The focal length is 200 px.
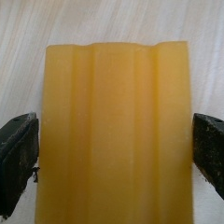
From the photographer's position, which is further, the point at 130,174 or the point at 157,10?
the point at 157,10

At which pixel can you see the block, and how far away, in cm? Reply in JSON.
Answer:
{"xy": [115, 107], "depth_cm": 8.1}

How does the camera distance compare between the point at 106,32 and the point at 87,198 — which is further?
the point at 106,32

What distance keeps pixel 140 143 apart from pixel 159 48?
0.049 m

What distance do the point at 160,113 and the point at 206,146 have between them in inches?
0.94

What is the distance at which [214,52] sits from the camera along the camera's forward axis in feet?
0.420

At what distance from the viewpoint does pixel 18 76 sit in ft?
0.434

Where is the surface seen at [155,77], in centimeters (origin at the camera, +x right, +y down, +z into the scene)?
(2.0, -1.6, 9.4)

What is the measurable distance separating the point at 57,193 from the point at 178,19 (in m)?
0.123

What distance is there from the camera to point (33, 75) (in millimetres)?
132

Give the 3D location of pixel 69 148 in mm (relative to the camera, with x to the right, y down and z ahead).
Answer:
(-17, 15, 81)

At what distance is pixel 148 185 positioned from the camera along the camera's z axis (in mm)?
80

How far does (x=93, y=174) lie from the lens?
0.079 metres

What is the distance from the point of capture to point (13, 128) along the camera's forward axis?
7.7cm

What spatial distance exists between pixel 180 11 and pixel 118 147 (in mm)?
103

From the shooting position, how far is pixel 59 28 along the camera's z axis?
5.33 inches

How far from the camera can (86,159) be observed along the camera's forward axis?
0.080 meters
